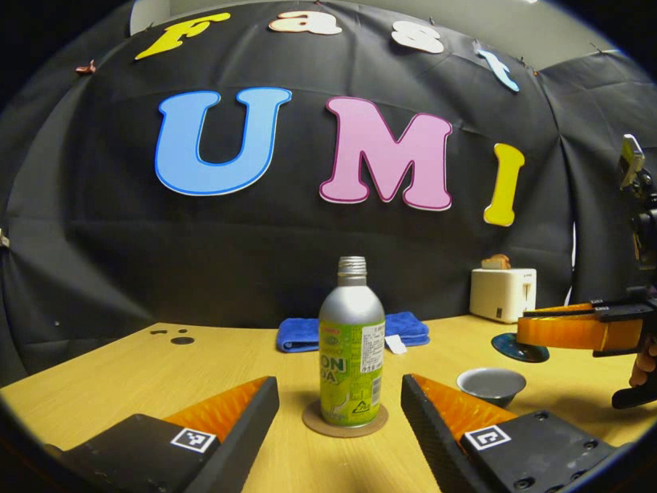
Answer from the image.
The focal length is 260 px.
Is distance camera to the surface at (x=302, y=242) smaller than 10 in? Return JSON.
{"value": false}
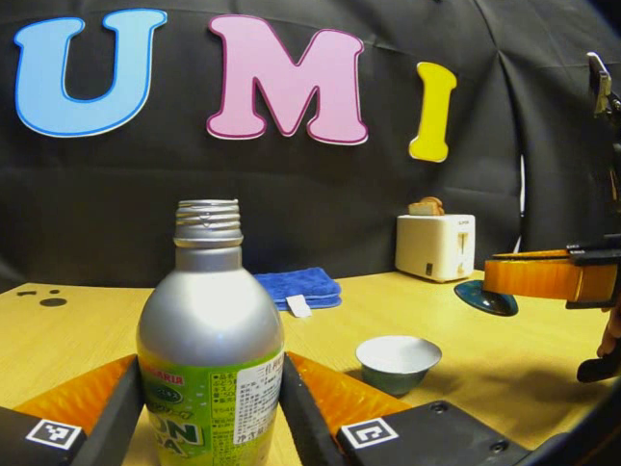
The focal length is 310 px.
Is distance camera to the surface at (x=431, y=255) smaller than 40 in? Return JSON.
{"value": true}
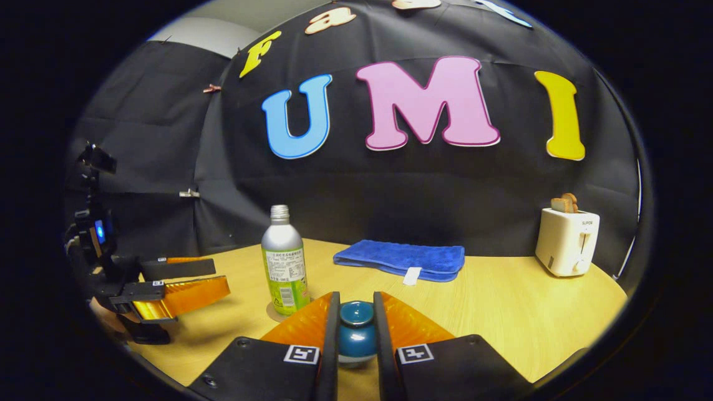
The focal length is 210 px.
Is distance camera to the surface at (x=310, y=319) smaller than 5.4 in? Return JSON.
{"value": true}
